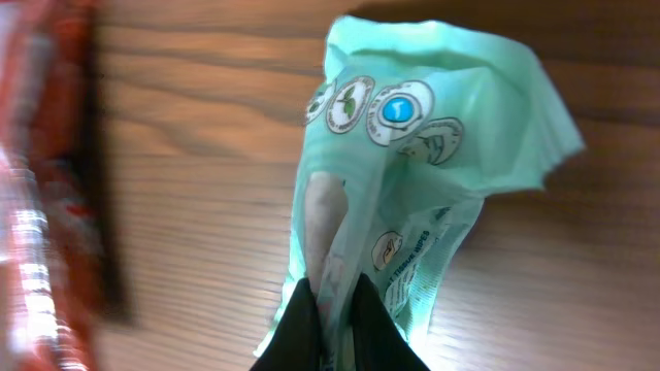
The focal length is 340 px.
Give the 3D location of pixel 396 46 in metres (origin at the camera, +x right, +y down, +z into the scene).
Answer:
(0.020, -0.040, 0.098)

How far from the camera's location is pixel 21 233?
0.12 metres

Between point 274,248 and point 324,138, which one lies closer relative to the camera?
point 324,138

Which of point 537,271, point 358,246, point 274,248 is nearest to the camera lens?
point 358,246

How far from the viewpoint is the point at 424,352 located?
0.12 meters

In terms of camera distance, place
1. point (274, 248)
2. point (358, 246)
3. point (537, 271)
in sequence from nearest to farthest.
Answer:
point (358, 246) → point (537, 271) → point (274, 248)

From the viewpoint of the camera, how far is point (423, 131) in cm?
9.2

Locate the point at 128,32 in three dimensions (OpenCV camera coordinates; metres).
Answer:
(-0.080, -0.061, 0.133)

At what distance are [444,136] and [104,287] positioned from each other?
16.4 cm

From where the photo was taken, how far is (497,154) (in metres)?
0.10

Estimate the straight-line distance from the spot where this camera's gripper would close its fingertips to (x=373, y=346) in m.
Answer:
0.04

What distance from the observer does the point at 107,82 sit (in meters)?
0.14

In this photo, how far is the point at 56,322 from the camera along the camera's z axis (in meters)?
0.13

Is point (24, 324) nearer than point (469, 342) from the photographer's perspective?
No

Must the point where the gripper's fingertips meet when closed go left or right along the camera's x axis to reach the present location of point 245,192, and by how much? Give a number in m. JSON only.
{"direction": "left", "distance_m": 0.031}

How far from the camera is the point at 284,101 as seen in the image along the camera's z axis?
0.12 meters

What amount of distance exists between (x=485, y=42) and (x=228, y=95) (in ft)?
0.29

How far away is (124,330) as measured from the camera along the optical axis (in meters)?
0.16

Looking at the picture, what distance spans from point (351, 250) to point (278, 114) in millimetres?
61

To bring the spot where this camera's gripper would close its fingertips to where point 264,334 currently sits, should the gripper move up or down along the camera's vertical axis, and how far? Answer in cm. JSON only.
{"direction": "down", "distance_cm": 2.6}

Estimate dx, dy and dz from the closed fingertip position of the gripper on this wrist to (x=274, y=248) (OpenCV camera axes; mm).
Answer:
(-20, -10, 33)

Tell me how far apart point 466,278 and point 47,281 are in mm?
154

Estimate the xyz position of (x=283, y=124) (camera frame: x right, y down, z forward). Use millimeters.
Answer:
(-16, -21, 120)

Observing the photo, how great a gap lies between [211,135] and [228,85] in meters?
0.02

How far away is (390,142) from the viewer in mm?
87

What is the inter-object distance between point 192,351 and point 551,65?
0.565 feet
